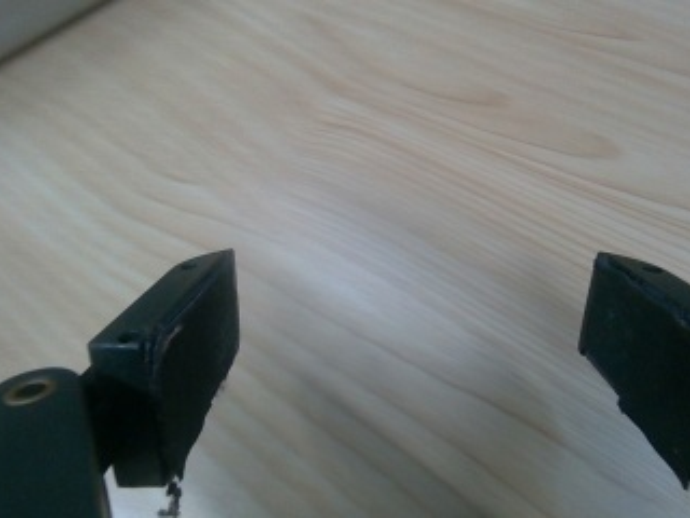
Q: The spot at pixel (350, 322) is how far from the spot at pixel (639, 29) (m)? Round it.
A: 0.17 m
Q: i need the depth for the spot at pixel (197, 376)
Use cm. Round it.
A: 8 cm
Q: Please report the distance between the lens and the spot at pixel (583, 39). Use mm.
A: 184 mm
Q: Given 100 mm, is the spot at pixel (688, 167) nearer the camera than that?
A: no
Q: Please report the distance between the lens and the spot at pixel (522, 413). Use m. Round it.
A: 0.11 m
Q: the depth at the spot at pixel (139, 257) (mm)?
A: 147 mm
